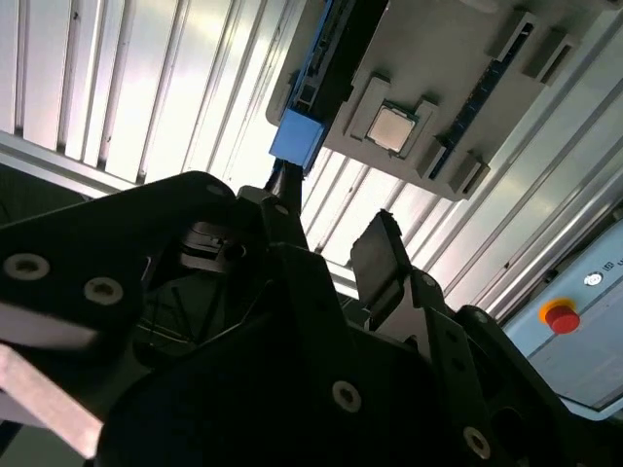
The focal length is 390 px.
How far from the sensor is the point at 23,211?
1391mm

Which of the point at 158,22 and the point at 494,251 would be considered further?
the point at 494,251

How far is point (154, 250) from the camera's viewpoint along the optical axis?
83 mm

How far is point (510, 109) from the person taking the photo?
33.4 centimetres

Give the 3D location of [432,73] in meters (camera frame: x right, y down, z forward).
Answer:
(0.102, -0.132, 0.320)

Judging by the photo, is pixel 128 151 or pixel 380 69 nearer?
pixel 380 69

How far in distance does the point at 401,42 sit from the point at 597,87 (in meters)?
0.18

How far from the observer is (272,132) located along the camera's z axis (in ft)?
1.19

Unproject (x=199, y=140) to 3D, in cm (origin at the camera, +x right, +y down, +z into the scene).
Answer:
(-10.6, -8.8, 37.0)

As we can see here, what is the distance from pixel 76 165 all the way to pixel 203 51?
7.05 inches

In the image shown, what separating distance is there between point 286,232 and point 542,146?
1.130 feet

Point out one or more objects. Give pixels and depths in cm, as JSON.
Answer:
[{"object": "red button", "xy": [559, 315], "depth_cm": 39.1}]

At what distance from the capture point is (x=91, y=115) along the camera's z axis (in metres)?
0.36

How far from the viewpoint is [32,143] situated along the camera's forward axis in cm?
37.6

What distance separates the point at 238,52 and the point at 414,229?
9.56 inches

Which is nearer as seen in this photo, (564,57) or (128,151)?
(564,57)

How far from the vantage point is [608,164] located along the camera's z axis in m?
0.36

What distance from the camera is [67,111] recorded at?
36.3 centimetres
